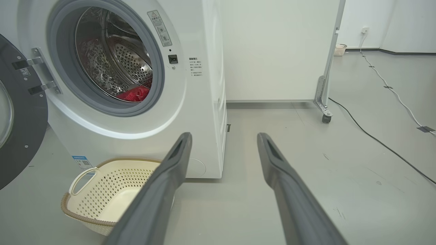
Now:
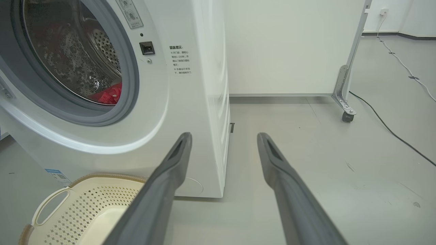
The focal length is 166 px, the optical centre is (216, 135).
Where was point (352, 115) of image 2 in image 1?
[329, 117]
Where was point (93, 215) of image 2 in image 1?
[112, 194]
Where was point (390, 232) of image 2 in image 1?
[356, 203]
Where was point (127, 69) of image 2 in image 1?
[156, 73]
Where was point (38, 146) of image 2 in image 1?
[72, 134]
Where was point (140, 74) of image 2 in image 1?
[165, 76]
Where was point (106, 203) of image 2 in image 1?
[123, 185]
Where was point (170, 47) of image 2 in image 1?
[189, 58]
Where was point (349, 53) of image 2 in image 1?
[326, 66]
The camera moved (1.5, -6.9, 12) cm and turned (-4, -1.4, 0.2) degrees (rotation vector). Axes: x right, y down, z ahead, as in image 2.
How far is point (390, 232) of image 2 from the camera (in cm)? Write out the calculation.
Match in image 1: (356, 203)
Lens distortion: too large to triangulate
Estimated depth: about 39.4 cm
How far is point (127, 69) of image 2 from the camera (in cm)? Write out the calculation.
Match in image 1: (156, 73)
Lens distortion: small
Corrected for the turn = (156, 73) rotated by (4, 1.4, -0.2) degrees = (159, 60)
Disparity in x = 159 - 127 = 32 px
Pixels from centre = 159 - 216 = -57 px
Depth = (focal length * move right - pixels from centre * move ahead) / disparity = (166 * 1.5 - (-57) * 12) / 32 = (249 - (-684)) / 32 = 933 / 32 = 29.2 cm
